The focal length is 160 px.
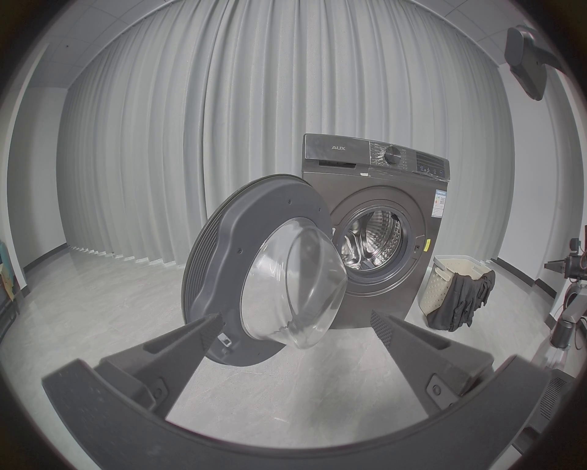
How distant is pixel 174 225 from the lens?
1063mm

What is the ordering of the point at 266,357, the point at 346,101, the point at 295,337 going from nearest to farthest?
the point at 295,337 → the point at 266,357 → the point at 346,101

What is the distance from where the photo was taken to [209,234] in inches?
8.02

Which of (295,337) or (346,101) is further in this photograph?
(346,101)

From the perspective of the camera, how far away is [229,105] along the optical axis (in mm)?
790

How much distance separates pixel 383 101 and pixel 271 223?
1170 millimetres

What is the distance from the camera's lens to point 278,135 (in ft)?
3.026

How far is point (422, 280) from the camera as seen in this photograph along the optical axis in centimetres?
59.4

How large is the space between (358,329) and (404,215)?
1.925ft

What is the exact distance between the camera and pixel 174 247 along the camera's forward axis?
1.108 m

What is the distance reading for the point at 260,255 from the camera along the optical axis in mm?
252

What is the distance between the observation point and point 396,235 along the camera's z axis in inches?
23.39

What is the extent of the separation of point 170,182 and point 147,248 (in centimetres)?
67.0

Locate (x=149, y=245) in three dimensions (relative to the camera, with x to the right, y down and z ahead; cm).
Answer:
(-127.9, 9.6, 112.0)

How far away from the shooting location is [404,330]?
6.3 centimetres

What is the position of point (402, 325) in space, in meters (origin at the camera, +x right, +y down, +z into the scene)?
(0.058, 0.049, 0.068)

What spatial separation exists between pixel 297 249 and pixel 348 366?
613 mm

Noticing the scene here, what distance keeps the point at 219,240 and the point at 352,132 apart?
3.412ft

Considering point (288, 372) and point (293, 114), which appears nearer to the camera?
point (288, 372)

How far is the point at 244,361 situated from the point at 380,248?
68.5 cm

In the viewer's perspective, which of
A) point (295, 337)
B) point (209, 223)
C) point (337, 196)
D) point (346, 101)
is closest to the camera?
point (209, 223)

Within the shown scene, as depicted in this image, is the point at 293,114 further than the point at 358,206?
Yes

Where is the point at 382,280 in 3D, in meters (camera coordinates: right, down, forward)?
(0.373, 0.191, 0.597)
